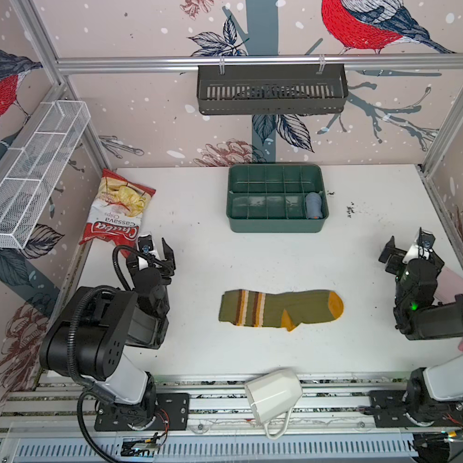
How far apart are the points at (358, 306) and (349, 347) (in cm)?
10.9
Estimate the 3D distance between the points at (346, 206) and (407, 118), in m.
0.35
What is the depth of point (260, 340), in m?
0.85
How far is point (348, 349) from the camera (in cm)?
84.6
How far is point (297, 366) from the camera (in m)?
0.81
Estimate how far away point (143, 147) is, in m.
1.20
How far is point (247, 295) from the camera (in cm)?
91.0
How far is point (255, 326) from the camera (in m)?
0.86
